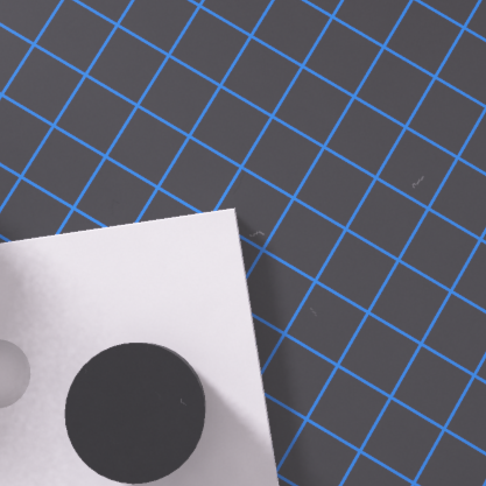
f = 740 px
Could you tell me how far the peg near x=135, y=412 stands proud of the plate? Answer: 2.2 cm
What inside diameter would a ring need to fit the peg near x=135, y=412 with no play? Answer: 4.4 cm
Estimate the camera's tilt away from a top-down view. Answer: 8 degrees
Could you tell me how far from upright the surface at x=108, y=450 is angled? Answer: 90 degrees
